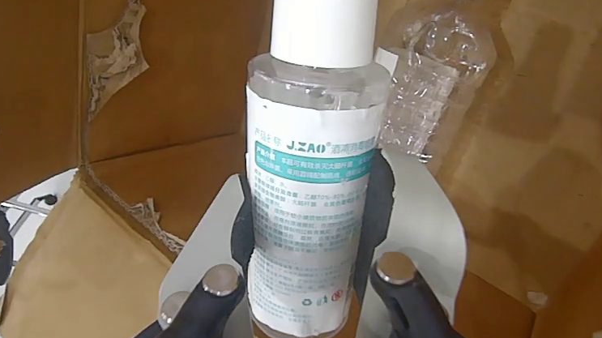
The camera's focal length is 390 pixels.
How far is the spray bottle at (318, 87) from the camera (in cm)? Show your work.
Physical size ≈ 3.7 cm
Opposite edges: (247, 76), (387, 99)
Size in the image = sqrt((387 - 247)^2 + (99 - 76)^2) = 142 px
Distance from the camera = focal length * physical size / size in the image = 390 * 3.7 / 142 = 10.2 cm
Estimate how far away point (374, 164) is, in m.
0.115
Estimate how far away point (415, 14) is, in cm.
21.9
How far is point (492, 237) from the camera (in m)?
0.267
